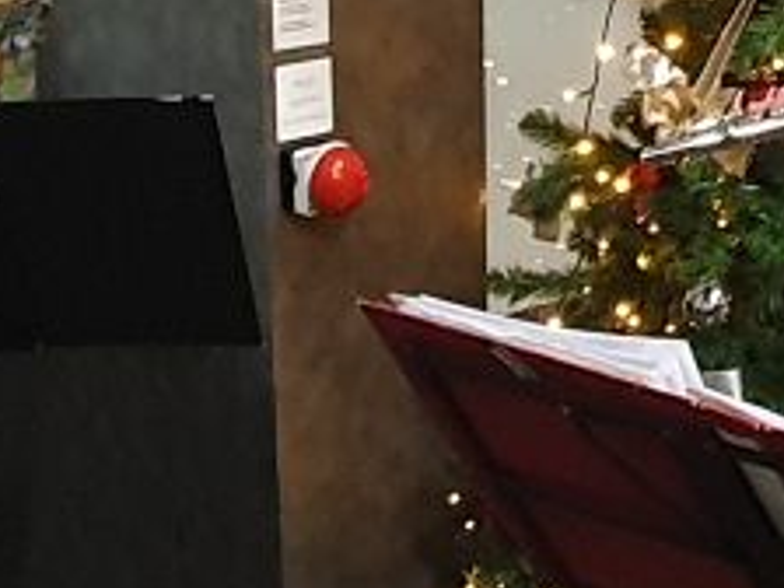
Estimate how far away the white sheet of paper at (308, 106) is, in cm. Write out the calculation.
Opposite edges: (302, 59), (301, 142)
True size ~ 9.7 cm
Size in the image = sqrt((302 - 301)**2 + (142 - 59)**2) = 83 px
Focal length ~ 2250 px
Depth = focal length * true size / size in the image = 2250 * 9.7 / 83 = 263.0 cm
